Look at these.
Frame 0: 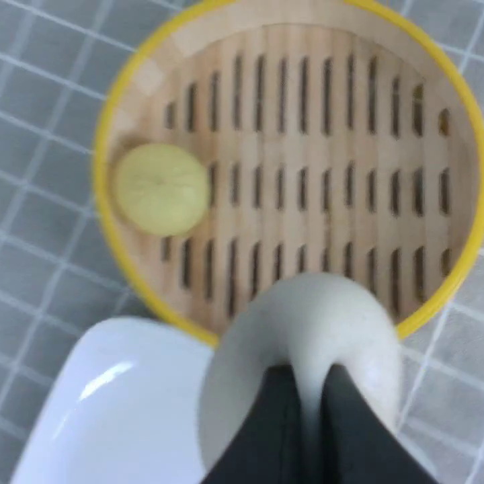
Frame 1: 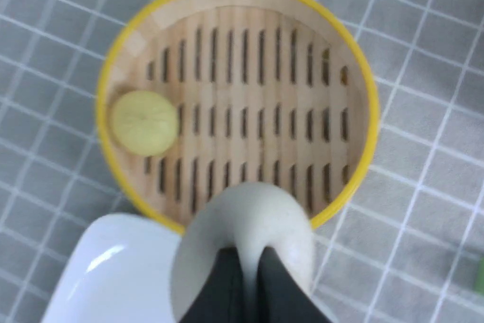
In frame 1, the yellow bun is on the left.
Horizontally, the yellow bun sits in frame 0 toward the left.
